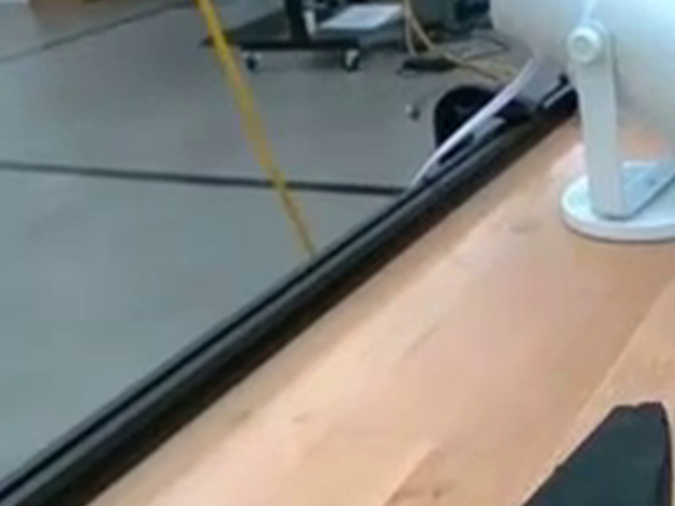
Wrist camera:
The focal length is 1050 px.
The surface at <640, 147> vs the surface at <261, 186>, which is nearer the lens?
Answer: surface at <640, 147>
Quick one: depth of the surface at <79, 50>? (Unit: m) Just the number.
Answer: 5.08
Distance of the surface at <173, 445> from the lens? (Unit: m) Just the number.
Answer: 0.46
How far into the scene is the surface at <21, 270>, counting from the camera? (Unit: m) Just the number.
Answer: 2.79
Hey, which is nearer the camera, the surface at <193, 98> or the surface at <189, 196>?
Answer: surface at <189, 196>
